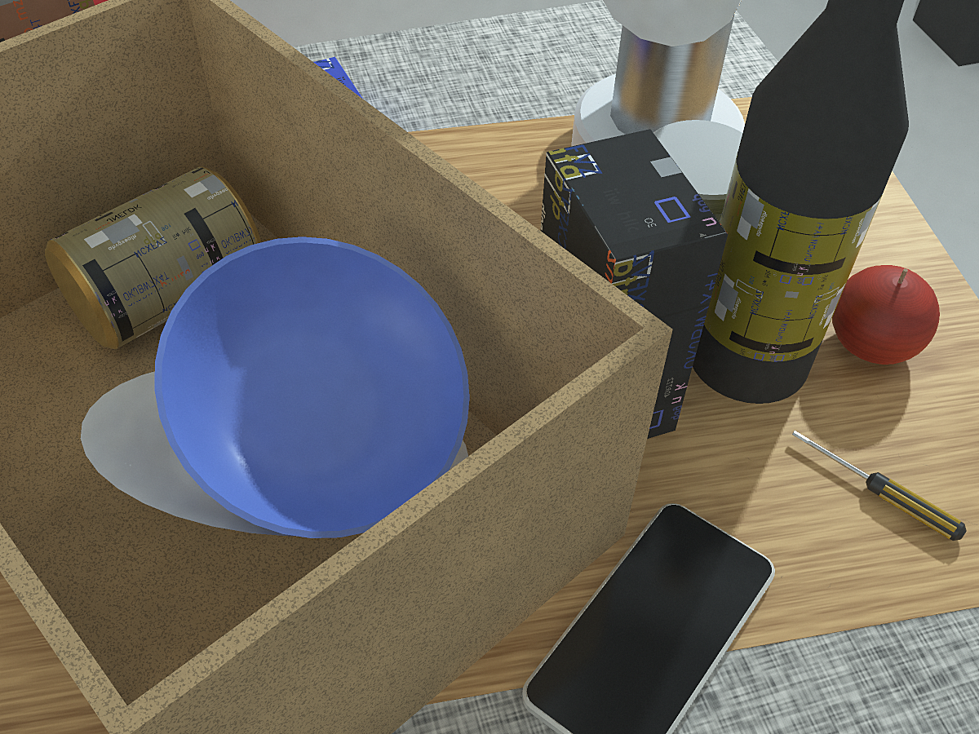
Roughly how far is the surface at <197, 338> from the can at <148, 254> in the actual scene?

0.149 meters

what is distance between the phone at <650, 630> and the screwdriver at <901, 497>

0.167 meters

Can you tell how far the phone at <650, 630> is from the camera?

0.517 meters

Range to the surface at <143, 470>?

0.492 meters

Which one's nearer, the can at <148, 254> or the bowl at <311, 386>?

the bowl

